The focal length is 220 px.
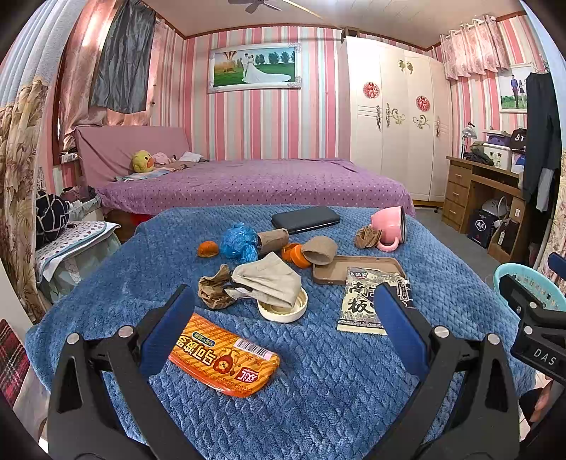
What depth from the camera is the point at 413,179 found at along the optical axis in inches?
93.96

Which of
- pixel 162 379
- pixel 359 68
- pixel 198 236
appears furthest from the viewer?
pixel 359 68

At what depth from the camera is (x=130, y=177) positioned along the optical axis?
1.42 m

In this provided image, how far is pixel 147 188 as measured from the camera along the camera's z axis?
115.7 centimetres

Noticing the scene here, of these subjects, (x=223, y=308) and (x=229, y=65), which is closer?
(x=223, y=308)

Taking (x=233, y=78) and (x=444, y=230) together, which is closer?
(x=444, y=230)

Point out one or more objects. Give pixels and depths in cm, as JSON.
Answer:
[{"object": "flat brown tray", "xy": [340, 271], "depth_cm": 33.0}, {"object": "blue blanket", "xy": [318, 372], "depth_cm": 16.8}]

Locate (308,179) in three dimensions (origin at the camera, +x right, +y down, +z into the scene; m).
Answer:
(0.141, -0.248, 1.179)

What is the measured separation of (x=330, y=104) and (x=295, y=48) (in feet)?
3.28

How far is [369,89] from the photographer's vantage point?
80.46 inches

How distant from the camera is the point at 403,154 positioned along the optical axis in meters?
2.29

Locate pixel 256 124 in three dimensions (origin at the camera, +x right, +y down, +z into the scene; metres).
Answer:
(-0.369, -1.396, 2.795)

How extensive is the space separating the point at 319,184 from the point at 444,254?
2.744ft

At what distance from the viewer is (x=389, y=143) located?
2.26 m

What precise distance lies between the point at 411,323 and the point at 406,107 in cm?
289.6

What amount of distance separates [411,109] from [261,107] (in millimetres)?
1997

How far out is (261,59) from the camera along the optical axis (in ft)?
7.93

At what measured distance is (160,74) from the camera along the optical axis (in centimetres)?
197.5
